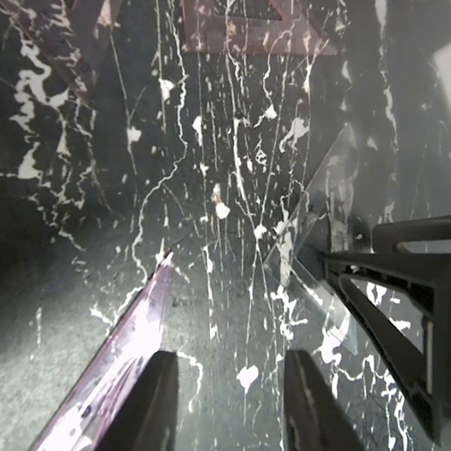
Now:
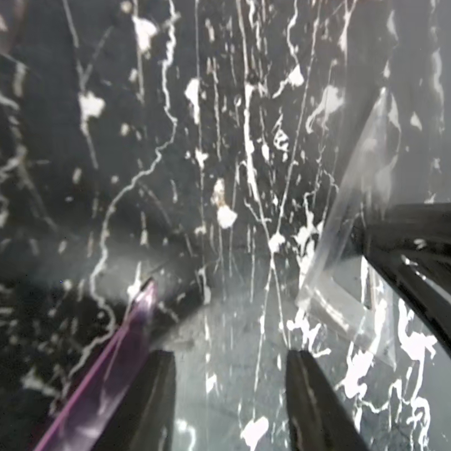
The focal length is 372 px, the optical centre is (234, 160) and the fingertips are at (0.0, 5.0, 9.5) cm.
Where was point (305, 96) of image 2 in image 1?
[278, 126]
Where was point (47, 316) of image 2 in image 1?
[105, 268]
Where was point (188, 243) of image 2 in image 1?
[195, 227]
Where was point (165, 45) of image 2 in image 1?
[179, 95]
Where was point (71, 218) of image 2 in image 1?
[120, 206]
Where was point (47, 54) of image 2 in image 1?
[109, 104]
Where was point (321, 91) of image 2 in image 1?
[290, 121]
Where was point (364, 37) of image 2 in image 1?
[324, 82]
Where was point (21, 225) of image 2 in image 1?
[92, 209]
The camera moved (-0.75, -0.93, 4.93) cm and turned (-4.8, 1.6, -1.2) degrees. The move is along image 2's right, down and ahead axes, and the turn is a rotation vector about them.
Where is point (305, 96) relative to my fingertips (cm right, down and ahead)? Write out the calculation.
Same point in image 1: (278, 126)
Lens distortion: small
Corrected for the turn = (278, 126) rotated by (4.8, -1.6, 1.2) degrees = (269, 95)
Parallax in x = 269 - 305 = -36 px
Pixels from centre = 269 - 234 = 35 px
Depth = (focal length * move right - pixels from centre * move ahead) / parallax = (372 * (-0.75) - 35 * 4.93) / (-36) = (-279 - 172.55) / (-36) = -451.55 / (-36) = 12.5 cm
Right of the camera ~ 2.4 cm
Down from the camera ~ -2.0 cm
From the fingertips = (right, down, depth) - fingertips = (2.4, -2.0, 12.5) - (0.0, 5.0, 9.5) = (2.4, -7.0, 3.0) cm
Between the fingers? no
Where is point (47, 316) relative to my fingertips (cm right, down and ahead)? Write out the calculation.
Same point in image 1: (105, 268)
Lens distortion: small
Corrected for the turn = (105, 268) rotated by (4.8, -1.6, 1.2) degrees = (94, 233)
Parallax in y = 233 - 316 = -83 px
Pixels from centre = 233 - 160 = 73 px
Depth = (focal length * move down - pixels from centre * move ahead) / parallax = (372 * (-0.93) - 73 * 4.93) / (-83) = (-345.96 - 359.89) / (-83) = -705.85 / (-83) = 8.5 cm
Right of the camera ~ -4.3 cm
Down from the camera ~ 3.3 cm
From the fingertips = (right, down, depth) - fingertips = (-4.3, 3.3, 8.5) - (0.0, 5.0, 9.5) = (-4.3, -1.7, -1.0) cm
Between the fingers? no
